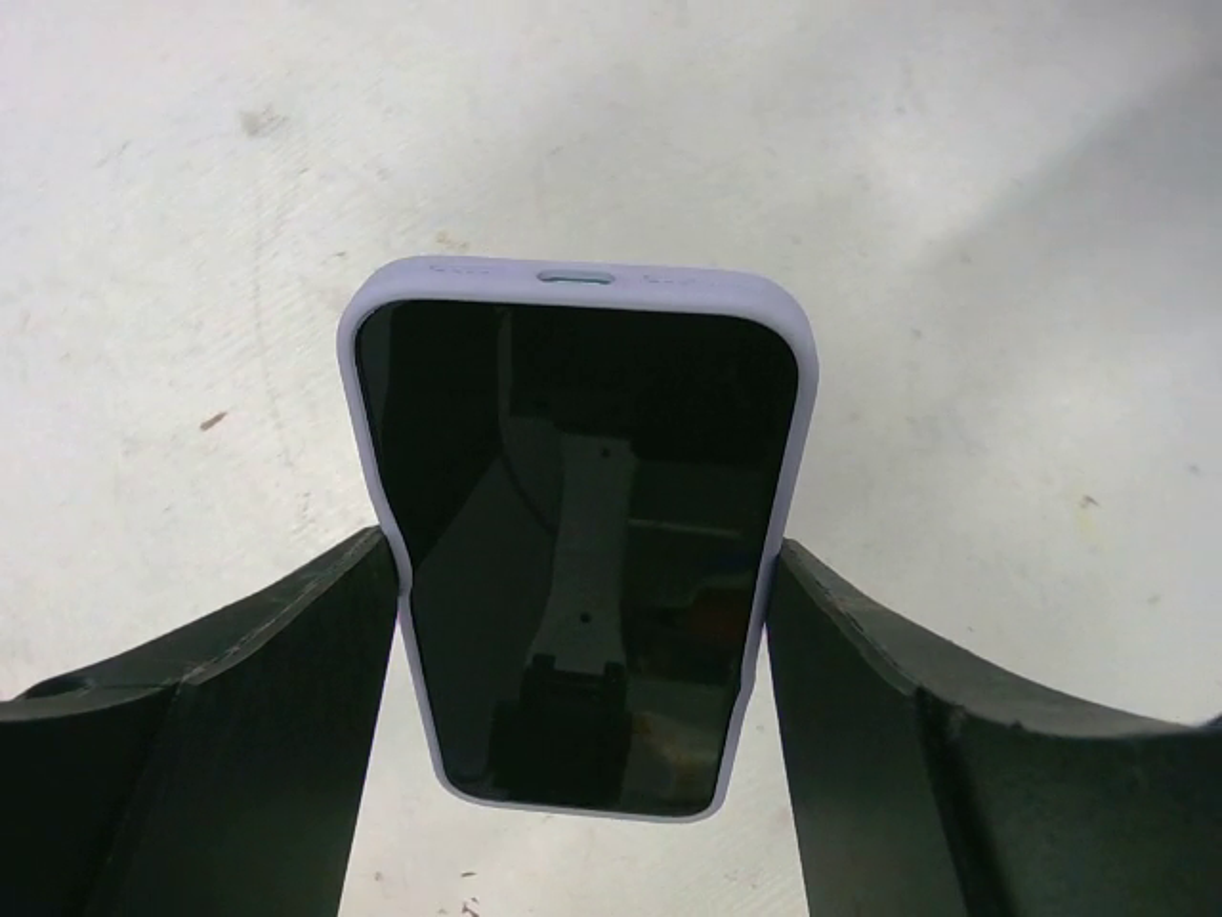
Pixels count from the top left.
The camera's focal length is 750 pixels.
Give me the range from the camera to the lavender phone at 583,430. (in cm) Somewhere near 12.5 cm.
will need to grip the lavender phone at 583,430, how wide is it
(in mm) 72 mm wide.
